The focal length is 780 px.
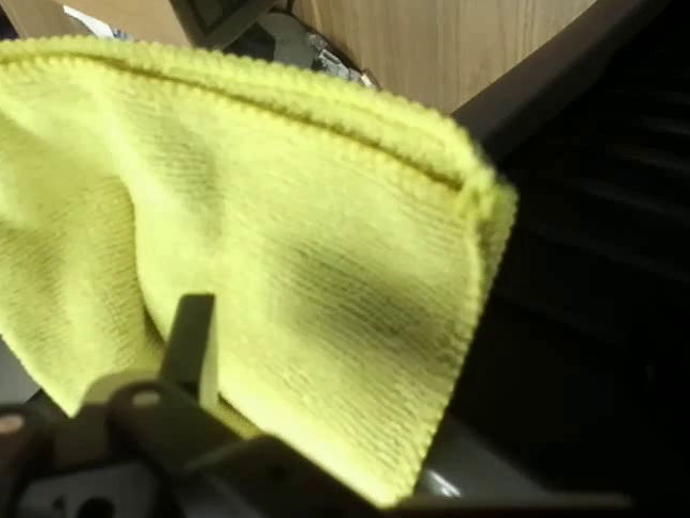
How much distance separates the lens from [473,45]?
0.620 meters

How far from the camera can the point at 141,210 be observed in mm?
191

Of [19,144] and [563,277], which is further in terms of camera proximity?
[563,277]

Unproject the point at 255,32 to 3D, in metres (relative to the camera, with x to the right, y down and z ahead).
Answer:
(-0.087, -0.219, 0.739)

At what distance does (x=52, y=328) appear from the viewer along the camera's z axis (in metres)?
0.209

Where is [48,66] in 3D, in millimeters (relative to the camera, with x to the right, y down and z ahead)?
(-64, -42, 163)

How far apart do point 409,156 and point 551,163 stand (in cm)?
20.9

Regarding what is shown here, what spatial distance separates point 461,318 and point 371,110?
0.041 metres

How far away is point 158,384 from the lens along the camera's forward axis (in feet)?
0.389

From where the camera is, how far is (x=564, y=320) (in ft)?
0.845

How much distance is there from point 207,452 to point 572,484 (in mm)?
98

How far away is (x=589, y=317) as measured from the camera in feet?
0.860

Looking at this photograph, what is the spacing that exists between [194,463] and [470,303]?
6.4cm

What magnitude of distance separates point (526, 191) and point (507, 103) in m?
0.051

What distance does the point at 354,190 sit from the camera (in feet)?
0.491

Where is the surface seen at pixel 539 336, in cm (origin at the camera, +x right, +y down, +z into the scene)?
(6.1, 2.4, 25.7)

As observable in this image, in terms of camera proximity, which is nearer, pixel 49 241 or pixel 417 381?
pixel 417 381

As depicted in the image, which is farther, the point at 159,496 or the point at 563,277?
the point at 563,277

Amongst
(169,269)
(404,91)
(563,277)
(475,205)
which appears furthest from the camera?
(404,91)

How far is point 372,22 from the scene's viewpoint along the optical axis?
0.690m

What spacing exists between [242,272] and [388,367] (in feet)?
0.138

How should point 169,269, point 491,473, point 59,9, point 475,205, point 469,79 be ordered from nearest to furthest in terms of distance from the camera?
point 475,205
point 491,473
point 169,269
point 469,79
point 59,9

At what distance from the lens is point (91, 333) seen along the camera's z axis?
0.673 ft
